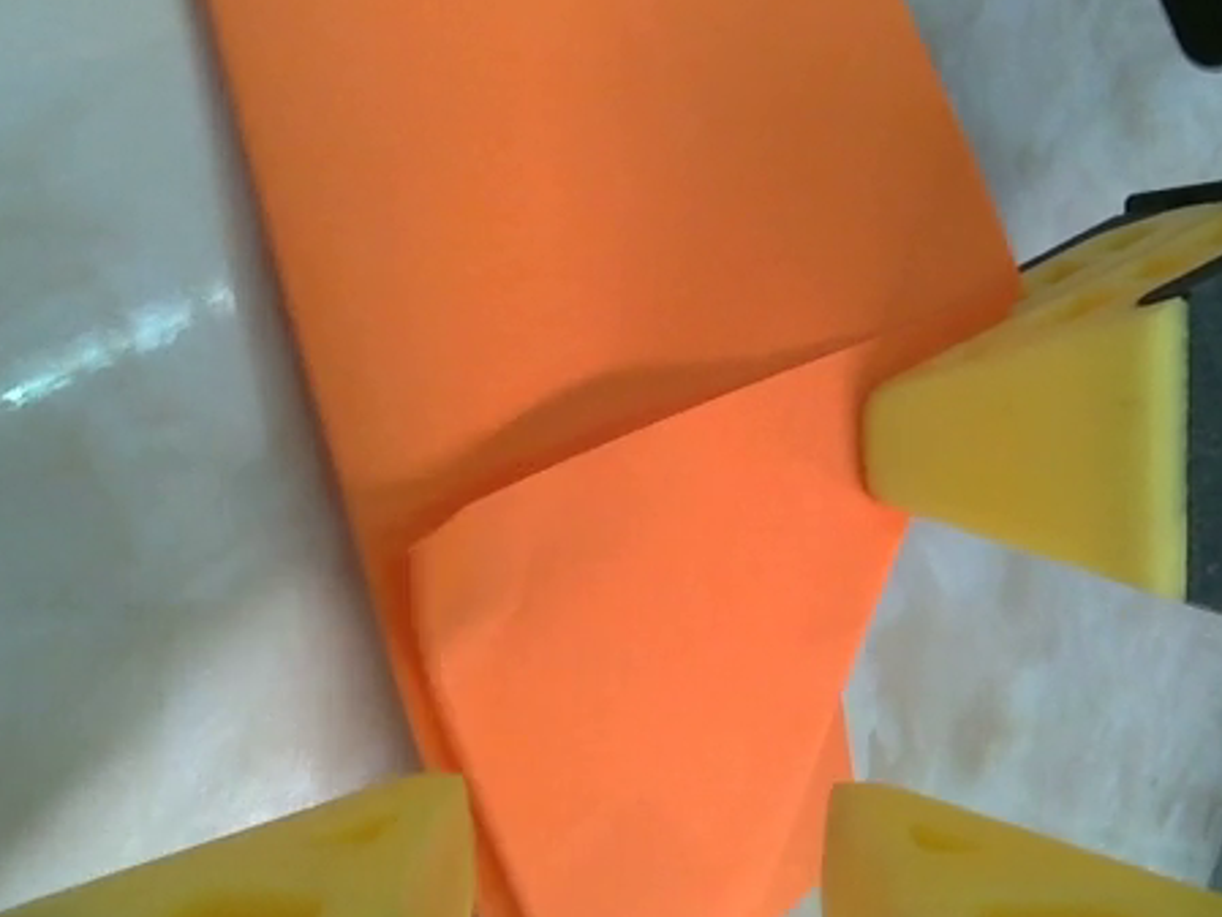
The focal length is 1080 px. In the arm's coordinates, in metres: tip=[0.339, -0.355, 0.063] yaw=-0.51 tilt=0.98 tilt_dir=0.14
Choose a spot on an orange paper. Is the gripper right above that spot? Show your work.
Orange paper: at (608, 156)
Where the gripper would land: (352, 753)
Offset right in the picture ≈ 0.025 m
Offset up in the picture ≈ 0.072 m
Picture right, in the arm's axes = (cos(yaw), sin(yaw)) = (cos(-0.51), sin(-0.51)) = (0.873, -0.488)
Picture up, in the arm's axes = (-sin(yaw), cos(yaw)) = (0.488, 0.873)
Move = offset right × picture right + offset up × picture up = 0.025 × (0.873, -0.488) + 0.072 × (0.488, 0.873) = (0.057, 0.051) m
Goal = tip + move = (0.339, -0.355) + (0.057, 0.051) = (0.396, -0.304) m
Length of the move = √(0.057² + 0.051²) = 0.076 m
Lined up (within 0.02 m)? 0.076 ≥ 0.02, so no
